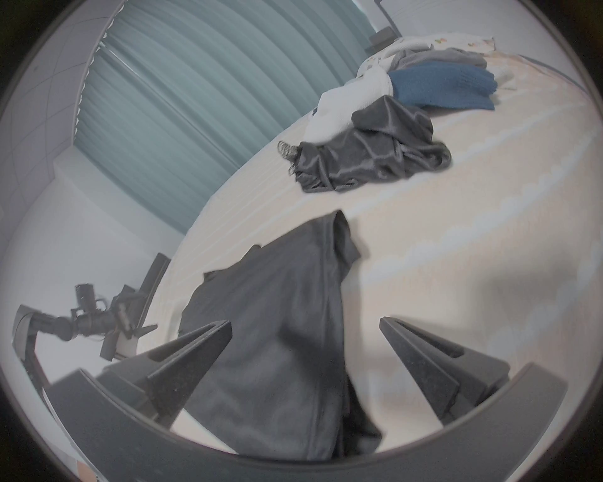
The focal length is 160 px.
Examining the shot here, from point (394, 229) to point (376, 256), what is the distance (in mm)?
28

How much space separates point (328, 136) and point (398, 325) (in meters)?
0.241

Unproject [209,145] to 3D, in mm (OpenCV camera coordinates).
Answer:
(-892, -929, 1309)

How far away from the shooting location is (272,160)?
1.841 feet

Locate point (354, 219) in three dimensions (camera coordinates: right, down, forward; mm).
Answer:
(54, -22, 160)

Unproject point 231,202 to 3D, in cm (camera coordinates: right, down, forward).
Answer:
(-26.8, -14.8, 59.0)

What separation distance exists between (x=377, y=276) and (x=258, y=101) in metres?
1.547

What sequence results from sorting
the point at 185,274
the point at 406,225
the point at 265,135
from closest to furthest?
the point at 406,225
the point at 185,274
the point at 265,135

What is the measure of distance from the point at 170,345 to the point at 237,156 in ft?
5.639

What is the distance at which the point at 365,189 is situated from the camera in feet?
0.566

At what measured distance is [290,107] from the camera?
109.5 centimetres

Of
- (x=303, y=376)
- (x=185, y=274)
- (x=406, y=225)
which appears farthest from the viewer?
(x=185, y=274)

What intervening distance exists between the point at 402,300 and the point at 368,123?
6.95 inches

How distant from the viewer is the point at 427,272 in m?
0.092

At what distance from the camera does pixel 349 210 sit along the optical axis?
17.1cm

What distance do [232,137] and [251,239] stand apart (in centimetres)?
147.0

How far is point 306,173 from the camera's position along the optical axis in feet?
0.754

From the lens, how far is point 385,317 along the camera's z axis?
0.091m

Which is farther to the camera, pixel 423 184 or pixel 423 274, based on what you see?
pixel 423 184

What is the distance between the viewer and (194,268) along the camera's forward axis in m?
0.448

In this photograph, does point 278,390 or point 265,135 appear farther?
point 265,135

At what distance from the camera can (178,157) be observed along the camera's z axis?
1.358m

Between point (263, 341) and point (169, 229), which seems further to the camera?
point (169, 229)
